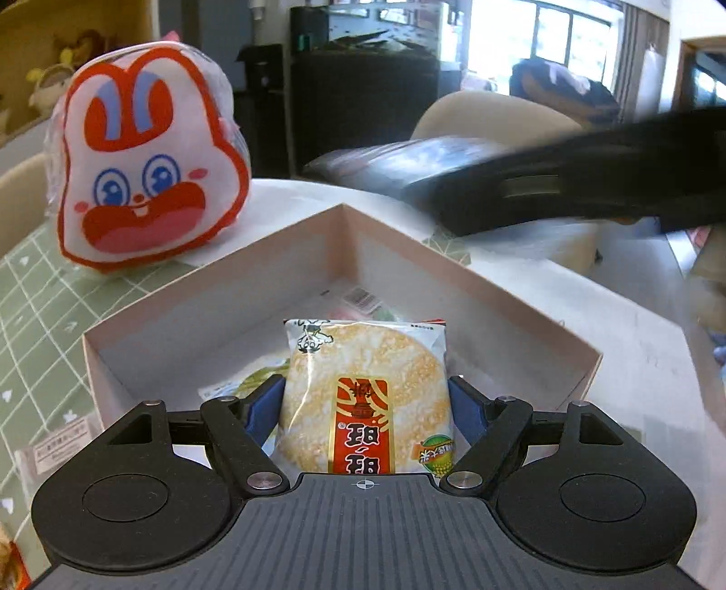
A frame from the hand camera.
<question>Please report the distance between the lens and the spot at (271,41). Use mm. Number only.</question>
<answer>1643</answer>
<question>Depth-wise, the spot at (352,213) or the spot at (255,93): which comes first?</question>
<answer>spot at (352,213)</answer>
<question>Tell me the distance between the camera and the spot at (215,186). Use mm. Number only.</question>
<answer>277</answer>
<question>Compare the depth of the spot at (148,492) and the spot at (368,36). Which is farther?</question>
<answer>spot at (368,36)</answer>
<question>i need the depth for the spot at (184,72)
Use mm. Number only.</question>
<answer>212</answer>
